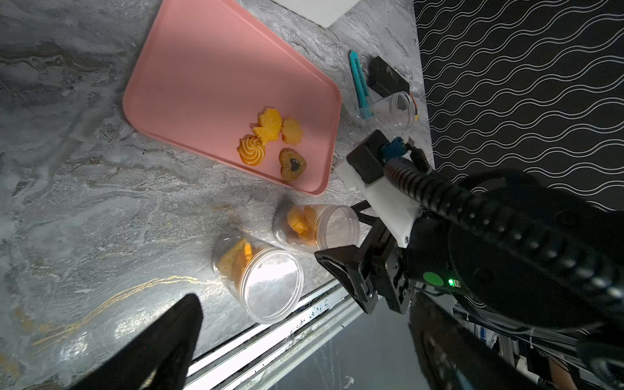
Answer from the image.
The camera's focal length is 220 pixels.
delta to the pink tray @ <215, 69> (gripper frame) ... 4.9 inches to the left, then 3.3 inches up, then 10.7 inches forward
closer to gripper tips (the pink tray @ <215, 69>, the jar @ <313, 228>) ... jar
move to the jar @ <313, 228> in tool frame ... 0.3 inches to the right, then 3.5 inches down, then 6.7 inches forward
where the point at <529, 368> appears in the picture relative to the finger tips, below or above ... below
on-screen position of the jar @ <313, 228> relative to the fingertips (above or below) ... above
